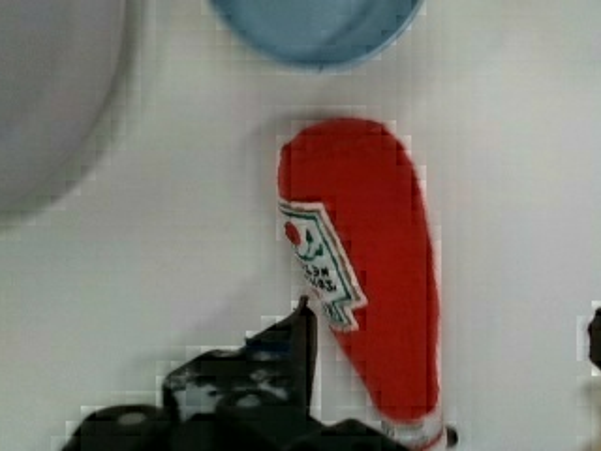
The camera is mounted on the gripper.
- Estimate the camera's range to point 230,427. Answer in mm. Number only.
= 95
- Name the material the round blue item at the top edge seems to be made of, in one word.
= Plastic
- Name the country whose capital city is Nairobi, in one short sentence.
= Nairobi is the capital of Kenya.
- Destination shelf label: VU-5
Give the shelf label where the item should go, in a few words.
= Shelf VU-5
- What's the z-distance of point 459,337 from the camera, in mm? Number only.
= 288
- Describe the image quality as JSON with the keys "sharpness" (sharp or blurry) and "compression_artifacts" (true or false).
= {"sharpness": "blurry", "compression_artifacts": true}
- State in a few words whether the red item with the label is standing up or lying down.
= Lying down
